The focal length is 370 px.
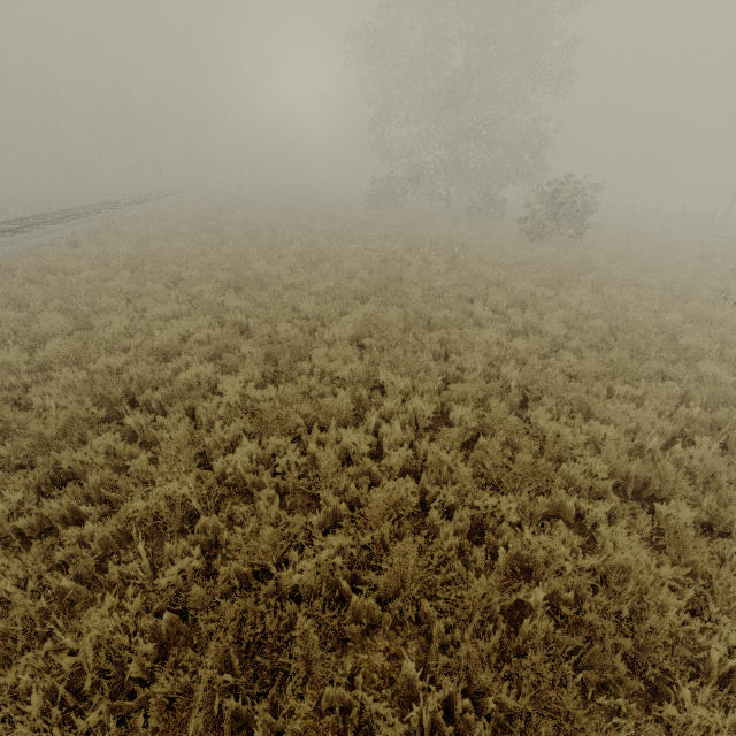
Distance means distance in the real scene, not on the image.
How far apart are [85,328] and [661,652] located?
10577 mm

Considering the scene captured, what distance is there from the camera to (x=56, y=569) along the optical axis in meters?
3.62

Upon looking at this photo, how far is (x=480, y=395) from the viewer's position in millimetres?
5840

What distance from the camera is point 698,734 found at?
238cm

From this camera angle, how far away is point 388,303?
32.9ft

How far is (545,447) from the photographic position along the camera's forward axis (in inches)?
190

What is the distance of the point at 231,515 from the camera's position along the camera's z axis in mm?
4223

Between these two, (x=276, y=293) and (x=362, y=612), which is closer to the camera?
(x=362, y=612)

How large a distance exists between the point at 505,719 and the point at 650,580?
5.27ft

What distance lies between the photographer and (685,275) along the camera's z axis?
1284 centimetres

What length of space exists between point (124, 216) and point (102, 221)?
2.68 m

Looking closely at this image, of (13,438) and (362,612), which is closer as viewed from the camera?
(362,612)

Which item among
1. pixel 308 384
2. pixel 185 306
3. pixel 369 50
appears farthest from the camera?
pixel 369 50

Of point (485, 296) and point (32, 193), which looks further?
point (32, 193)

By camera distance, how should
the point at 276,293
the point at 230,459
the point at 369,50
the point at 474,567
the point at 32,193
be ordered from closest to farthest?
the point at 474,567
the point at 230,459
the point at 276,293
the point at 369,50
the point at 32,193

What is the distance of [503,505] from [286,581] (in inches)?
89.6

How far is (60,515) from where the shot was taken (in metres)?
3.93

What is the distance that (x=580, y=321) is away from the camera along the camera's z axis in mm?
9078

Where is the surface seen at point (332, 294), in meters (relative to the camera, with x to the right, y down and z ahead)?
(-0.94, -1.96, 9.88)

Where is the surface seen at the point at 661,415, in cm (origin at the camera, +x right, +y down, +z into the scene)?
(470, 76, 588)
